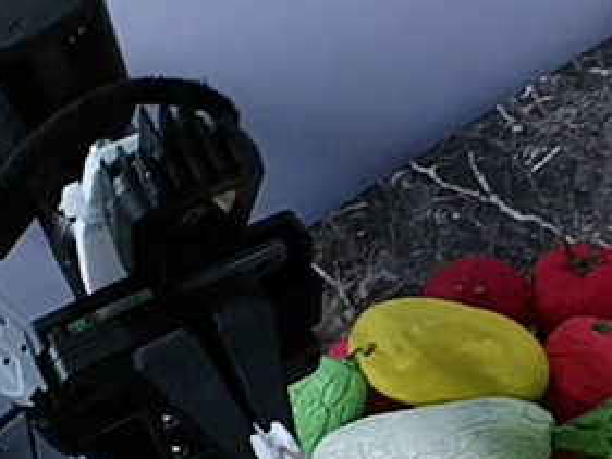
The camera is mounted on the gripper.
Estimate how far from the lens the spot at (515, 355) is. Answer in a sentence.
Seen from the camera, the spot at (515, 355) lies at a depth of 361 mm.
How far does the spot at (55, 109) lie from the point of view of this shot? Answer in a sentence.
The distance from the camera to the spot at (55, 109) is 242 mm.
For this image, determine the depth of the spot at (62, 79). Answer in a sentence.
The camera sees the spot at (62, 79) at a depth of 237 mm.
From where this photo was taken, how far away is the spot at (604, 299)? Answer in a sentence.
The scene depth at the spot at (604, 299) is 406 mm.
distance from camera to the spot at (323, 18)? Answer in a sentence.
The spot at (323, 18) is at a depth of 764 mm.
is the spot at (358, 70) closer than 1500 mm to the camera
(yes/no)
yes
